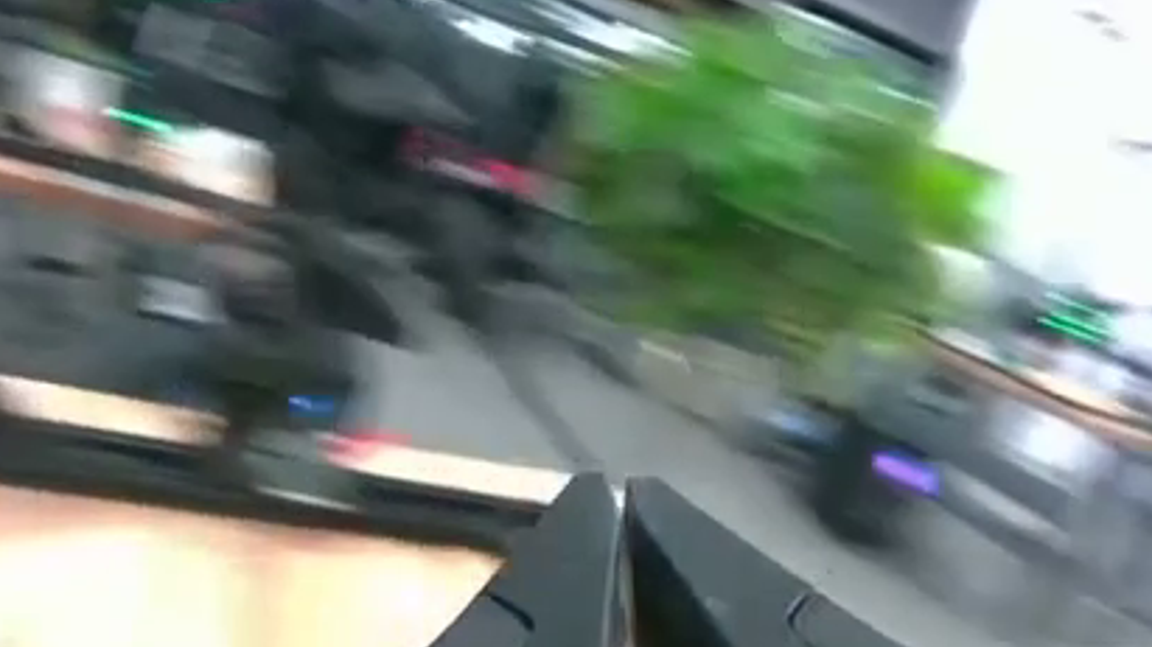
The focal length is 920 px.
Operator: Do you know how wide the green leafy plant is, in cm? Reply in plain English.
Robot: 21.0 cm wide.
